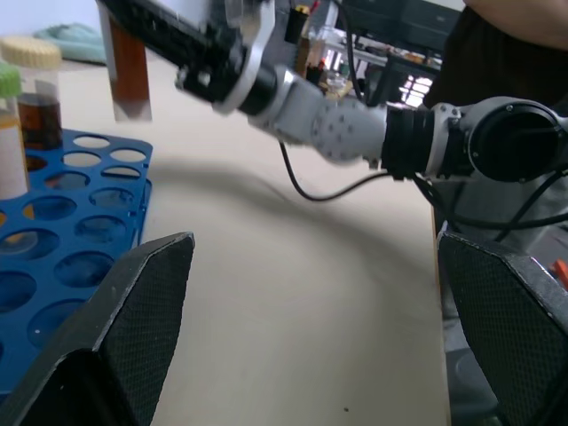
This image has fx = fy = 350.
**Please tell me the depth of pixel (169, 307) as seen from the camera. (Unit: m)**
Approximately 0.083 meters

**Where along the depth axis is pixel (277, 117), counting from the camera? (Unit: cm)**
Approximately 32.4 centimeters

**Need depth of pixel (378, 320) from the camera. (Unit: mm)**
Approximately 267 millimeters

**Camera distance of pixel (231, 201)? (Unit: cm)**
Approximately 35.3 centimeters

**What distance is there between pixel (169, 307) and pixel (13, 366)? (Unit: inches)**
Approximately 3.9 inches

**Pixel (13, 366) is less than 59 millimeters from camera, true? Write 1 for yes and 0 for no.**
0

